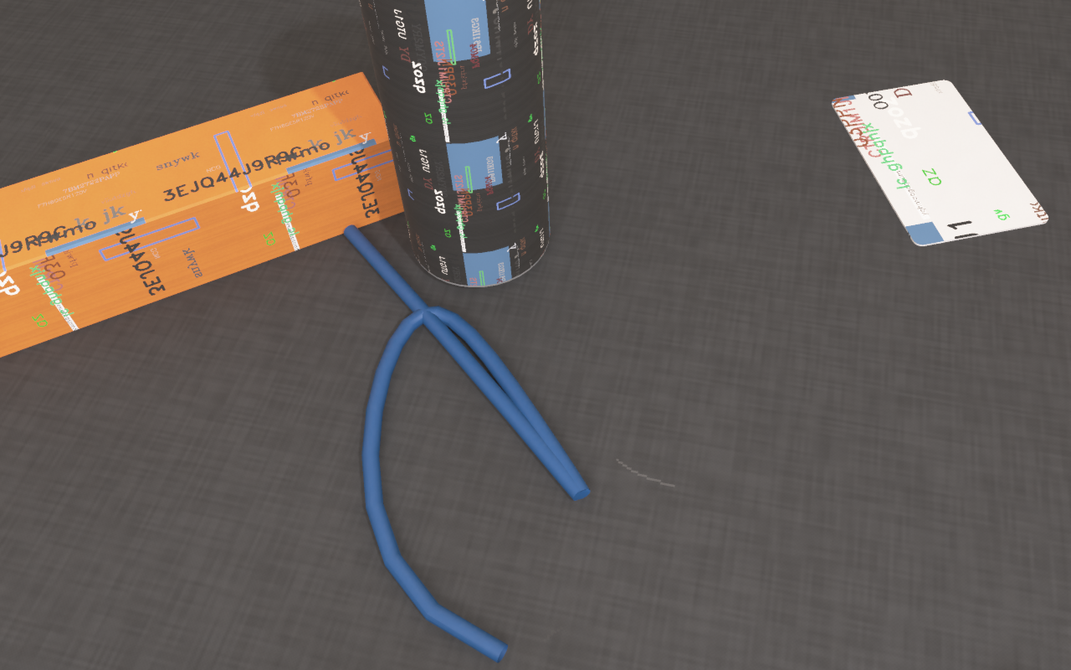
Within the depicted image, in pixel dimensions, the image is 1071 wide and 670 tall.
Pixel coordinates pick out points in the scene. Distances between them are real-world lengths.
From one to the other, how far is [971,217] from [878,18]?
127 mm

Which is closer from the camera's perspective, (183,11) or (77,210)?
(77,210)

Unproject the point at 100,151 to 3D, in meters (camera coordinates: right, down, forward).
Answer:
(-0.185, -0.078, 0.412)

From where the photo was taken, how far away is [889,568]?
28.7 cm

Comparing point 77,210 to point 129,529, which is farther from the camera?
point 77,210

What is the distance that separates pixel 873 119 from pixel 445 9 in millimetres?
219

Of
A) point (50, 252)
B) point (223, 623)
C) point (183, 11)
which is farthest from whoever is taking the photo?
point (183, 11)

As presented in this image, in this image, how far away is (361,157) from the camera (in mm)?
352

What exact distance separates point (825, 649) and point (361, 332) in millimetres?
186

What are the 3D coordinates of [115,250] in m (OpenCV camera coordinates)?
(-0.146, -0.029, 0.335)

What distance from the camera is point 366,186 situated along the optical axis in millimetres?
364

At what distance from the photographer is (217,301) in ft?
1.18

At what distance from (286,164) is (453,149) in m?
0.08

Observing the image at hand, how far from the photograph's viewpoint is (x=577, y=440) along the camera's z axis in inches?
12.49

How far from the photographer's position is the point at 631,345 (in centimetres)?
33.9

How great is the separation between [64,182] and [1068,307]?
35.9 cm

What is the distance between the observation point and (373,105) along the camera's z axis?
36.3cm

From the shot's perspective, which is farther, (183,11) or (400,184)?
(183,11)

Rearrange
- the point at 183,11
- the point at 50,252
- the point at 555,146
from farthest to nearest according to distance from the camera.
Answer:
1. the point at 183,11
2. the point at 555,146
3. the point at 50,252

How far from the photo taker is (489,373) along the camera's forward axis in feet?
1.10

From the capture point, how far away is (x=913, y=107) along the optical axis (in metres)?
0.41

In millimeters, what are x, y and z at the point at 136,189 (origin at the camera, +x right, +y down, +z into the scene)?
(-141, -51, 341)

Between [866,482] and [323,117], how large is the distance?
0.755 ft
